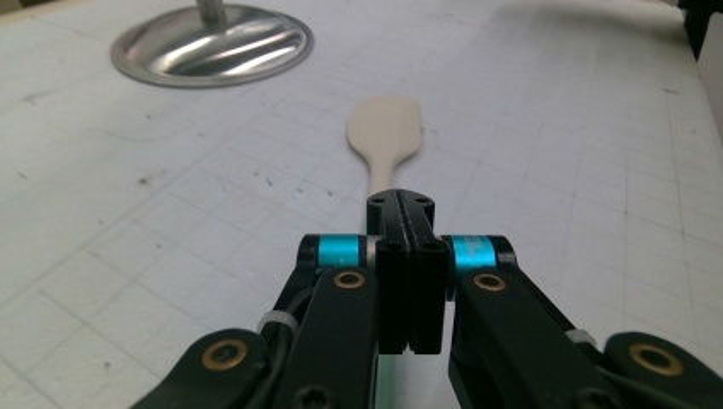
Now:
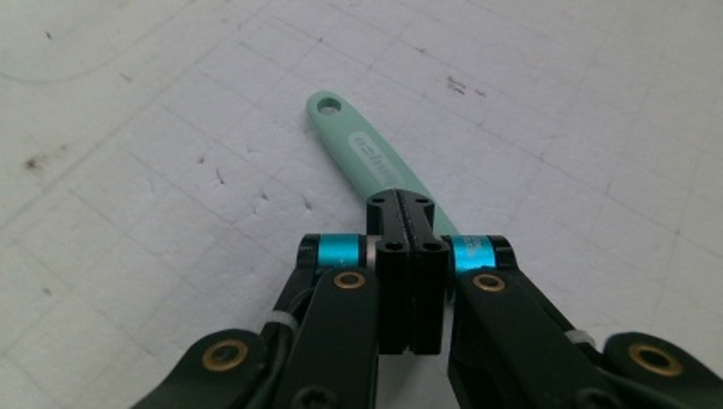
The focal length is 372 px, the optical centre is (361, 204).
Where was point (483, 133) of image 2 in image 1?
[439, 151]
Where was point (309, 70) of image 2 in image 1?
[321, 126]
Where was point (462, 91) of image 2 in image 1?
[423, 131]
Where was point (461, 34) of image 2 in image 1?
[417, 103]
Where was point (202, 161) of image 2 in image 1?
[256, 174]
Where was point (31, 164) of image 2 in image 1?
[143, 181]
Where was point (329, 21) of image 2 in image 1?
[331, 101]
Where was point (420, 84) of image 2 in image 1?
[394, 129]
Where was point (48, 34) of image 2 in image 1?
[148, 116]
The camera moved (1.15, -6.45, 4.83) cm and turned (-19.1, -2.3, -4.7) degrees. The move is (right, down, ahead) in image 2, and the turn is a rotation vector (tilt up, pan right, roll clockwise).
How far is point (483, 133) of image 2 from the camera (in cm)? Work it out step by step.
In image 1: (439, 151)
Lens distortion: small
With the camera's turn undone = (439, 151) rotated by (19.1, 2.3, 4.7) degrees = (475, 20)
Parallax in y = 20 - 133 = -113 px
Pixels from centre = 20 - 204 = -184 px
Depth = (focal length * move down - pixels from centre * move ahead) / parallax = (372 * (-6.45) - (-184) * 4.83) / (-113) = (-2399.4 - (-888.72)) / (-113) = -1510.68 / (-113) = 13.4 cm
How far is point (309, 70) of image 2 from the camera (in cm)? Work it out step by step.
In image 1: (321, 126)
Lens distortion: small
With the camera's turn undone = (321, 126) rotated by (19.1, 2.3, 4.7) degrees = (345, -21)
Parallax in y = -21 - 70 = -91 px
Pixels from centre = -21 - 204 = -225 px
Depth = (focal length * move down - pixels from centre * move ahead) / parallax = (372 * (-6.45) - (-225) * 4.83) / (-91) = (-2399.4 - (-1086.75)) / (-91) = -1312.65 / (-91) = 14.4 cm
